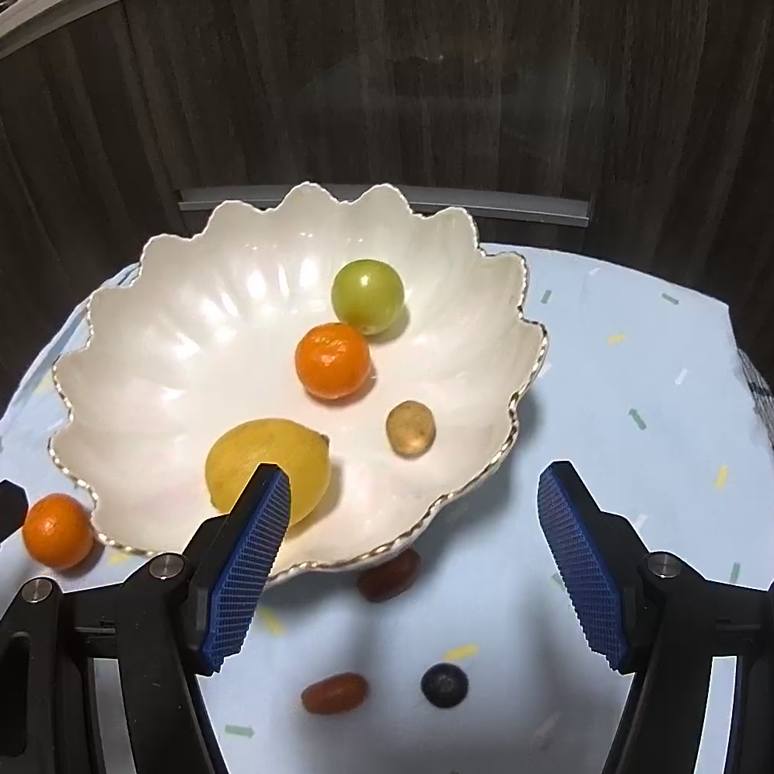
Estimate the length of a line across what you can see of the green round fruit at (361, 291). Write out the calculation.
Real size: about 4.7 cm
Opposite edges: (335, 276), (399, 313)
Apparent size = sqrt((399 - 335)^2 + (313 - 276)^2) = 74 px
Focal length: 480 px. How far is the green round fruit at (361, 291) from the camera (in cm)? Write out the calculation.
Distance = focal length * real size / apparent size = 480 * 4.7 / 74 = 30.5 cm
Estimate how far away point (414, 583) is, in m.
0.213
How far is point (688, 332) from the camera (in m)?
0.302
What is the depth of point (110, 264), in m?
0.770
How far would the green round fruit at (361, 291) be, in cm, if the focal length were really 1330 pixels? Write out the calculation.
Distance = focal length * real size / apparent size = 1330 * 4.7 / 74 = 84.5 cm
